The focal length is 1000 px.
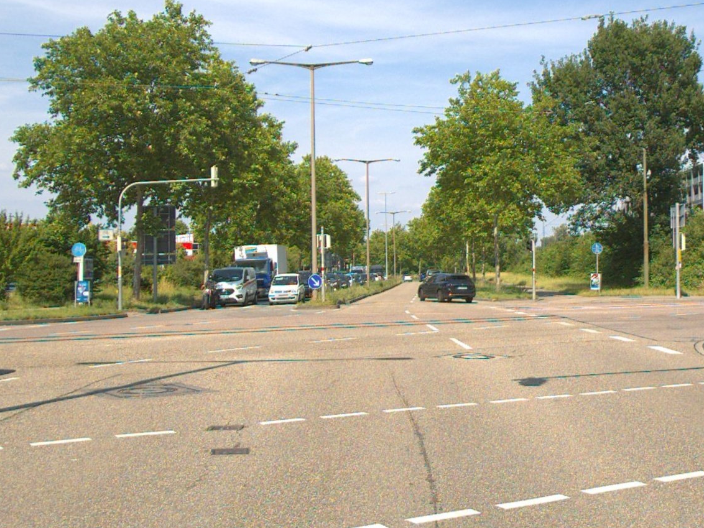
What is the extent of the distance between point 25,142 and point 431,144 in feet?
79.9

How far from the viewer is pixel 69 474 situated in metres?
7.52

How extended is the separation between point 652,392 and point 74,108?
127 ft

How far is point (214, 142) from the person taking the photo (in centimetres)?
4895

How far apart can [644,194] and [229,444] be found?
6146cm

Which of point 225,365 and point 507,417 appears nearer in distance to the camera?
point 507,417

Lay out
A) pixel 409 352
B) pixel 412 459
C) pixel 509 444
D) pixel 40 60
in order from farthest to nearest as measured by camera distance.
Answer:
pixel 40 60 → pixel 409 352 → pixel 509 444 → pixel 412 459

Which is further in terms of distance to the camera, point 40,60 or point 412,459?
point 40,60

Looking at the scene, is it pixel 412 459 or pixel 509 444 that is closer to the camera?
pixel 412 459

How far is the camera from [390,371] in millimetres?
14340

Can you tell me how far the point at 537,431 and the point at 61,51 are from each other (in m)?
42.3

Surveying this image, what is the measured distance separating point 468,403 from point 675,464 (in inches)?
144

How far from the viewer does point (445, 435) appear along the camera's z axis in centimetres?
903

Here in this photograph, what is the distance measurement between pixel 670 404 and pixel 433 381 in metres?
3.47

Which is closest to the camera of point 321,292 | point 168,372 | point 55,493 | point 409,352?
point 55,493

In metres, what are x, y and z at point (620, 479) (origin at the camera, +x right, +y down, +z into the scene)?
(1.91, 1.47, 7.02)

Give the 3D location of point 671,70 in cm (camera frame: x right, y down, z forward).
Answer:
(2053, -1187, 6299)

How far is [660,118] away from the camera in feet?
208

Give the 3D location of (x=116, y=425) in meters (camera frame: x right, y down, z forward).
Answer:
(-2.24, 1.47, 9.89)

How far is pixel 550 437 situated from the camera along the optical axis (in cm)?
872

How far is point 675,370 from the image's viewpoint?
14.1 meters

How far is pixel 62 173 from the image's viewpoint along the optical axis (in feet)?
150

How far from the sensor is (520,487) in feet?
22.2
